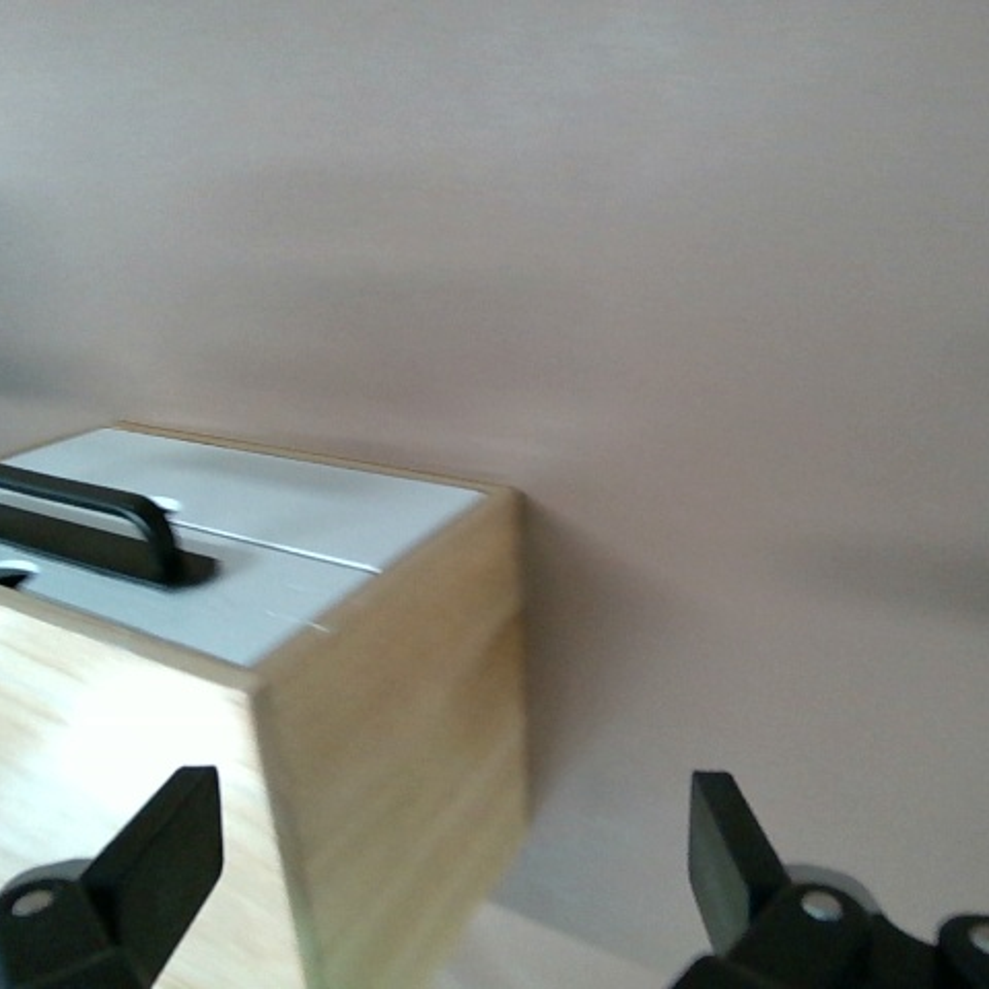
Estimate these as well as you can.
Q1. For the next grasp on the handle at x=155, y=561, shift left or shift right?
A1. Left.

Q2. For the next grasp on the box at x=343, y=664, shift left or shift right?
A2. Left.

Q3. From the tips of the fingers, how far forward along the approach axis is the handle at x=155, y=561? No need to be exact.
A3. Approx. 0.19 meters.

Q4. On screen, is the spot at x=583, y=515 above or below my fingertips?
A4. Above.

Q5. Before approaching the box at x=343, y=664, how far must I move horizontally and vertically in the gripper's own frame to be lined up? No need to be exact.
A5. Left: 0.06 meters, down: 0.03 meters.

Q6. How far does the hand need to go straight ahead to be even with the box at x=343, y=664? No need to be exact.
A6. Approx. 0.16 meters.

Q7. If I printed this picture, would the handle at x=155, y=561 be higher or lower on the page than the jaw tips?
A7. Higher.

